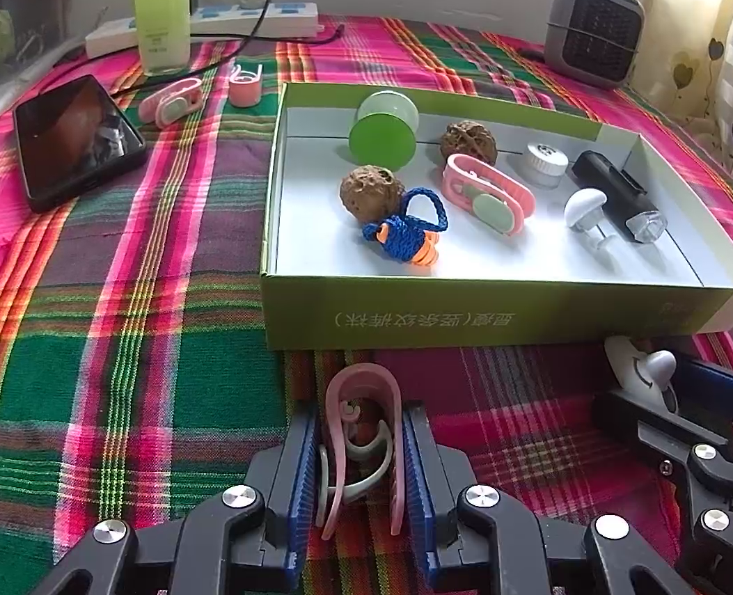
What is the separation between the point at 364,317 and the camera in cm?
13.1

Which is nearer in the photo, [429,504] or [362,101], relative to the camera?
[429,504]

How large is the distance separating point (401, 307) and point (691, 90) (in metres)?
0.826

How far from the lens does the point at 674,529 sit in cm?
10.9

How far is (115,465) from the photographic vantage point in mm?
108

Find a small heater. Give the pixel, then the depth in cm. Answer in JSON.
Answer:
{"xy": [594, 32], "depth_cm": 37.1}

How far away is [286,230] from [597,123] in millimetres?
213

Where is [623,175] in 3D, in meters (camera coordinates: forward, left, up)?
(0.218, -0.155, 0.074)

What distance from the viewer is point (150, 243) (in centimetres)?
16.9

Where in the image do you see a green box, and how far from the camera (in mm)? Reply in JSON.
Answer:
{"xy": [497, 314], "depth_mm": 135}

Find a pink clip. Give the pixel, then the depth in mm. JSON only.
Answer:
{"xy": [360, 445], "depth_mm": 119}

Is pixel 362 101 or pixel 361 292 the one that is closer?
pixel 361 292

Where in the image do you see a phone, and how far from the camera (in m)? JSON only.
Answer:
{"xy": [76, 142], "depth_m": 0.202}

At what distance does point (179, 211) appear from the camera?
181 millimetres

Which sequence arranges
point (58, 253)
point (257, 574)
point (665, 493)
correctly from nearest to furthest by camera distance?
point (257, 574)
point (665, 493)
point (58, 253)

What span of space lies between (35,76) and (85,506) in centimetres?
46.6

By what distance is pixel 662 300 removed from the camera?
5.57 inches

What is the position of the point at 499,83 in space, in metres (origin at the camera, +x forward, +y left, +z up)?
(0.348, -0.123, 0.198)

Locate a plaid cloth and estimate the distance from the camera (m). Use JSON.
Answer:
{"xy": [30, 389], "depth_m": 0.118}

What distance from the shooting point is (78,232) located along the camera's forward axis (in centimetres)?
17.0

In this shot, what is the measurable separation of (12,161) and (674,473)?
0.375 metres

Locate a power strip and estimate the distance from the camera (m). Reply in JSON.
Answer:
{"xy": [218, 26], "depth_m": 0.351}

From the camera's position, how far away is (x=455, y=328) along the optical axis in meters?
0.141
